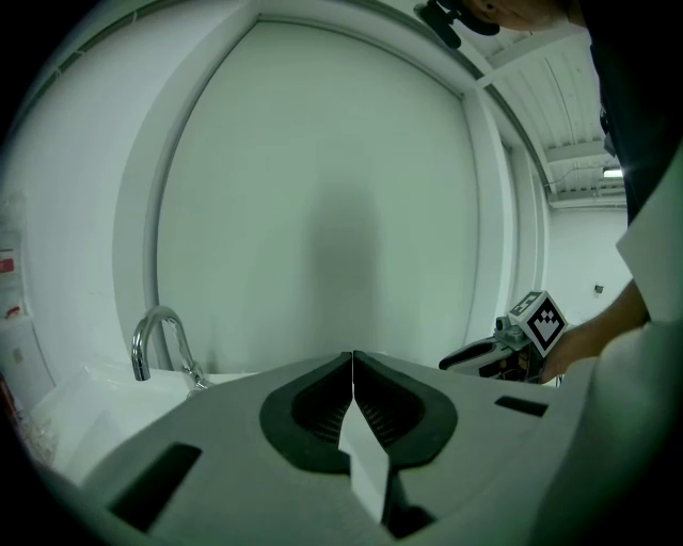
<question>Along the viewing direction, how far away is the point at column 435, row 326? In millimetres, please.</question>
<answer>749</answer>
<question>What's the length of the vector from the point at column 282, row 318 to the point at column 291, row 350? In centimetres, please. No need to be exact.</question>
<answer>12</answer>
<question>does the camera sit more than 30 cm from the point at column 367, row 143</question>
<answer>Yes.</answer>
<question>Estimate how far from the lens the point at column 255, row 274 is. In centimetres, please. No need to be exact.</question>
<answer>45</answer>
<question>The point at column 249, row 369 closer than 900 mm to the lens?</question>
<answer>Yes.</answer>
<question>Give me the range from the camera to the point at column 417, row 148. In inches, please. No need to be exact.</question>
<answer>24</answer>
